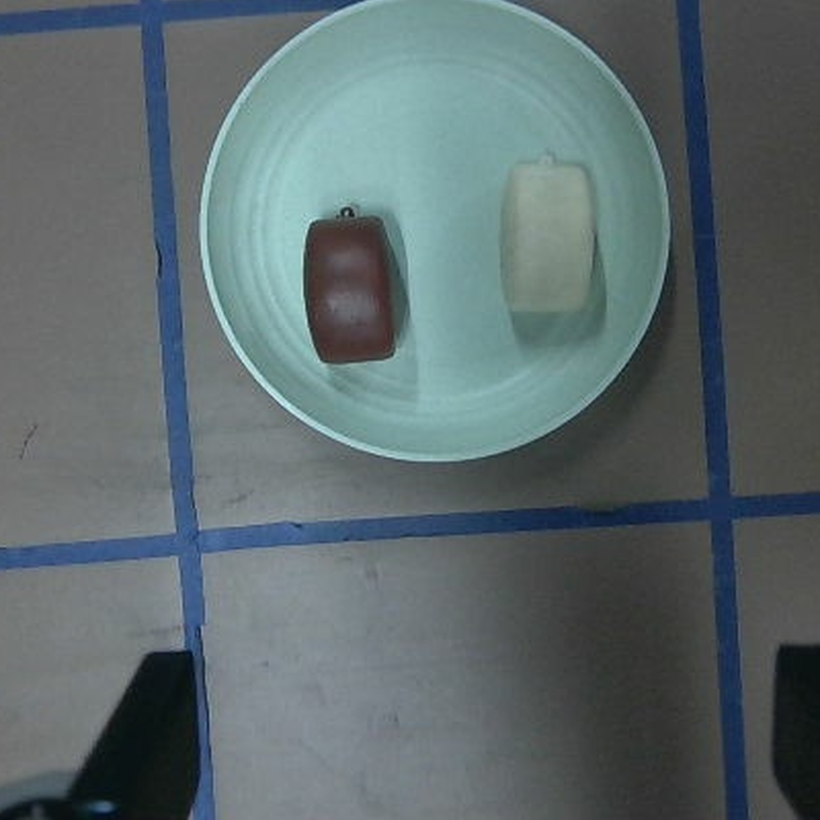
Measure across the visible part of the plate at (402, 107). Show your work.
Actual size ≈ 20.1 cm
Edges: (201, 226), (669, 226)
Size in the image = 669 - 201 = 468 px
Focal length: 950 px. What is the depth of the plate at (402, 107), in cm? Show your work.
Distance = focal length * actual size / size in the image = 950 * 20.1 / 468 = 40.8 cm
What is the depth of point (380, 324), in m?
0.397
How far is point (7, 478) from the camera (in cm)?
43.6
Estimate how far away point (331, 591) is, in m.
0.434
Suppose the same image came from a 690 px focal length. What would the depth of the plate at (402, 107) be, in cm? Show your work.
Distance = focal length * actual size / size in the image = 690 * 20.1 / 468 = 29.6 cm
